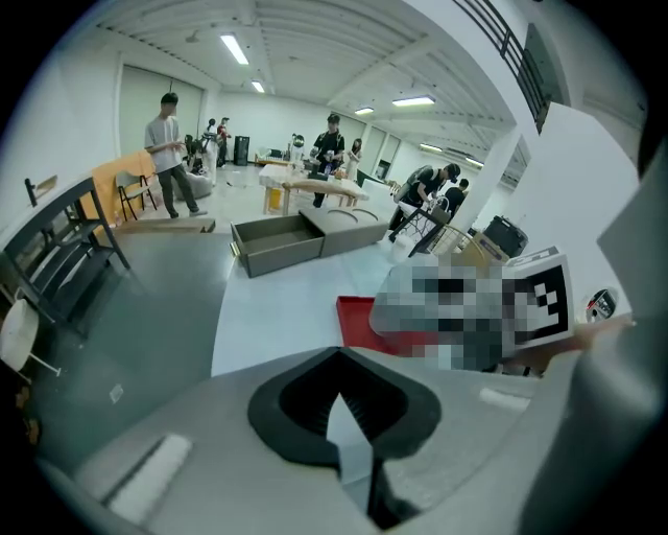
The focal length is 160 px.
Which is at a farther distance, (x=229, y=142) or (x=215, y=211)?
(x=229, y=142)

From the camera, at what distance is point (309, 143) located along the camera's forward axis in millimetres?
4077

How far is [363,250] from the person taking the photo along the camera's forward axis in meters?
0.42

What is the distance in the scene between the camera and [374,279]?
0.34 meters

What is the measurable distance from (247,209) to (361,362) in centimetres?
272.3

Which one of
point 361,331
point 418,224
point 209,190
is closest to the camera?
point 361,331

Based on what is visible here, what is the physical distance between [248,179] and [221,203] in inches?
62.76

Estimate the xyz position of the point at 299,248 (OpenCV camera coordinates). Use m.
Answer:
(-0.068, -0.039, 0.284)

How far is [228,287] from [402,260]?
0.41m

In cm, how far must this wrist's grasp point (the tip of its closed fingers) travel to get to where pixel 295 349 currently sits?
11.0

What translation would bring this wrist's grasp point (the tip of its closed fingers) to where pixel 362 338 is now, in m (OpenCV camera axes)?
(0.032, 0.050, 0.115)

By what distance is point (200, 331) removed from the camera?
68.0cm

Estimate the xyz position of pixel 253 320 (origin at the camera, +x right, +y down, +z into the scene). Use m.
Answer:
(-0.115, 0.071, 0.199)

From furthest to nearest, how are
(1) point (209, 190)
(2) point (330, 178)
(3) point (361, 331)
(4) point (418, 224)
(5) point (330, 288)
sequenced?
(1) point (209, 190)
(2) point (330, 178)
(4) point (418, 224)
(5) point (330, 288)
(3) point (361, 331)

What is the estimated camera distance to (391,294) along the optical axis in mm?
192

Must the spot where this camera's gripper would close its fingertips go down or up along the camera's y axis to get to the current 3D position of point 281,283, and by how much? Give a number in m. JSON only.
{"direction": "up", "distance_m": 0.029}

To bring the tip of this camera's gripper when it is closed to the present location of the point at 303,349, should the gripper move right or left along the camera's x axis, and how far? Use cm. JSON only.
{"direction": "left", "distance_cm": 5.1}

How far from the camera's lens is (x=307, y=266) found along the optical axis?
31.3cm

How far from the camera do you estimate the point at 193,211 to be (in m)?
1.76

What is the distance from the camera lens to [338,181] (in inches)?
70.70

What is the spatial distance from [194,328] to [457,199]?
3560mm

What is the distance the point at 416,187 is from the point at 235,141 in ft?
16.72

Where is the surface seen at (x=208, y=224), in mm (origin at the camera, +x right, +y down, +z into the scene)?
(-1517, -539, 1534)

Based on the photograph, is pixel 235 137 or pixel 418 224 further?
pixel 235 137

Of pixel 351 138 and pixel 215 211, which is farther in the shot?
pixel 351 138

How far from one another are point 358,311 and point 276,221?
0.844 feet

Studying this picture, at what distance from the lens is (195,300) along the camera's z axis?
2.616 ft
